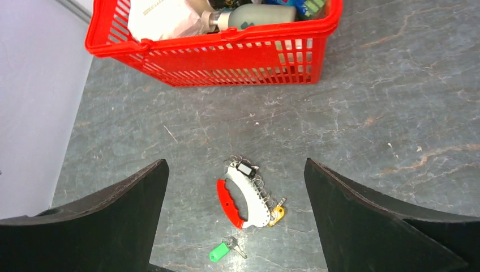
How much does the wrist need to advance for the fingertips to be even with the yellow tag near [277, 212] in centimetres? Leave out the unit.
11.0
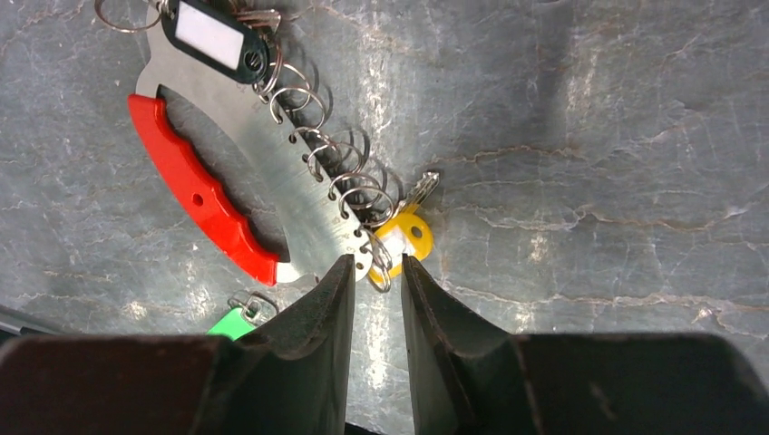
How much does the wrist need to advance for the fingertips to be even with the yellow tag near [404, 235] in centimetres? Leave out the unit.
2.0
